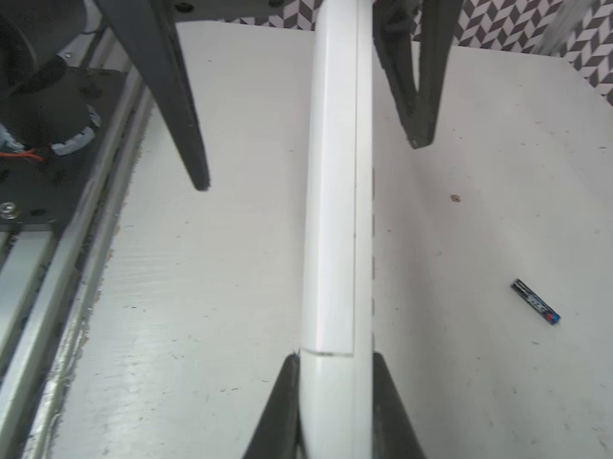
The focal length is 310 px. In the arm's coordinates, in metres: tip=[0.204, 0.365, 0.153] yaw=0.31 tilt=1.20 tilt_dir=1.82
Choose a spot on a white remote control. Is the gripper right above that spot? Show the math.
White remote control: at (334, 193)
Spot straight below the gripper: (323, 378)
Gap right in the image ≈ -0.004 m
Gap up in the image ≈ 0.027 m
Image right, in the arm's axes = (cos(yaw), sin(yaw)) = (cos(0.31), sin(0.31)) = (0.952, 0.305)
Image up, in the arm's axes = (-sin(yaw), cos(yaw)) = (-0.305, 0.952)
Move = gap right × image right + gap up × image up = -0.004 × (0.952, 0.305) + 0.027 × (-0.305, 0.952) = (-0.012, 0.024) m
New position = tip + move = (0.204, 0.365) + (-0.012, 0.024) = (0.192, 0.389) m
Length of the move = √((-0.012)² + 0.024²) = 0.027 m
Lined up (within 0.02 m)? 0.027 ≥ 0.02, so no
